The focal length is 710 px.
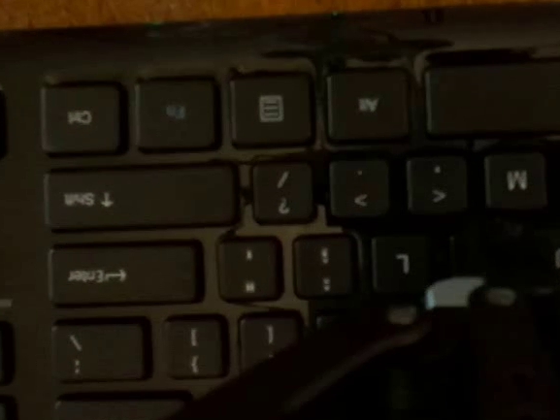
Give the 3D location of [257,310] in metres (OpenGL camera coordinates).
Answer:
(-0.005, -0.025, -0.181)

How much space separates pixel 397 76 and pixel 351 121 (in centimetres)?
1.6

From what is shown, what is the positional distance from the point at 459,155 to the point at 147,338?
90 mm

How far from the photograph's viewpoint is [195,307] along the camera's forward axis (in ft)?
0.600

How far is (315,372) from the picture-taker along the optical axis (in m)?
0.105

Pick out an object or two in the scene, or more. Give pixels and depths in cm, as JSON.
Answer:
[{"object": "keyboard", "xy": [148, 197], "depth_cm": 18.1}]

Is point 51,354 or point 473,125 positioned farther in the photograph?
point 51,354

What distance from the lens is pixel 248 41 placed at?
0.589 feet

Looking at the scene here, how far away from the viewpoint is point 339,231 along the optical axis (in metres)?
0.175

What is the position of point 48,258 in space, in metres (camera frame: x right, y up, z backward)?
(-0.057, -0.012, -0.187)

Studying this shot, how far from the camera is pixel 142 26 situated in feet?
0.609

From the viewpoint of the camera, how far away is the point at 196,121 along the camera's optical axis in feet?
0.585

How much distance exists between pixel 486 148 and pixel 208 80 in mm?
70

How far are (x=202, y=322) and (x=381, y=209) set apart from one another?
0.172ft

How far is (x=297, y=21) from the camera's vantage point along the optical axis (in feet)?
0.586

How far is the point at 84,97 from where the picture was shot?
0.182m
